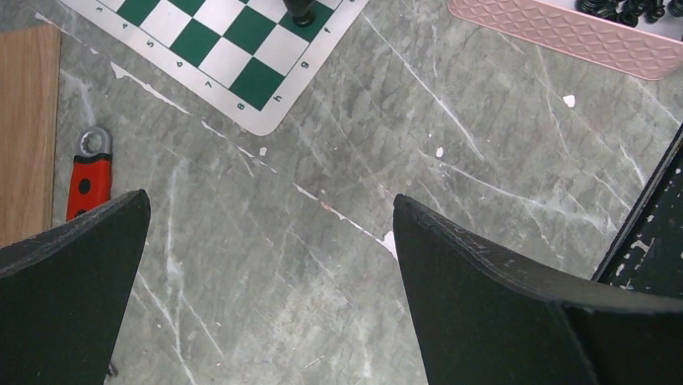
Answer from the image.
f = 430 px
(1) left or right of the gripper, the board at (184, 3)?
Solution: Left, that's it.
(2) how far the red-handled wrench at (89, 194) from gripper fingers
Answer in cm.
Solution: The red-handled wrench at (89, 194) is 27.1cm away.
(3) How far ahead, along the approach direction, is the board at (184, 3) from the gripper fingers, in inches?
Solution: 11.2in.
